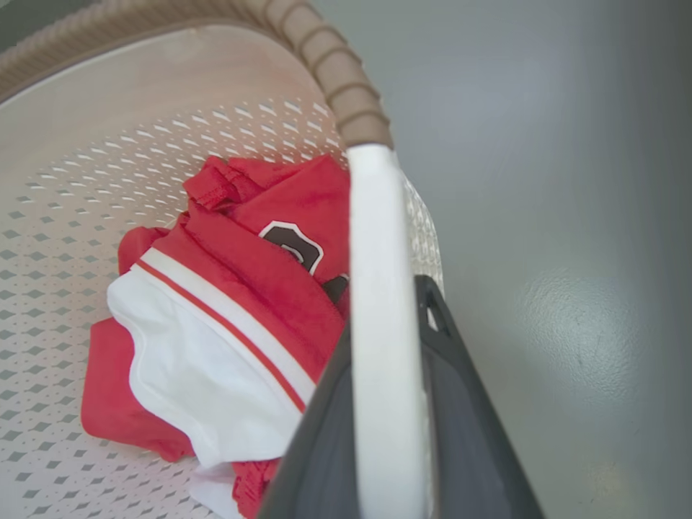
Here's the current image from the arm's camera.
1. Which one is farther, camera-wise: the spot at (174, 104) or the spot at (54, 158)? Answer in a sentence.
That's the spot at (54, 158).
2. Tell me how far into the scene the clothes at pixel (226, 316) sits, measured from the camera. Measure in cm. Tell me briefly.
17.1cm from the camera.
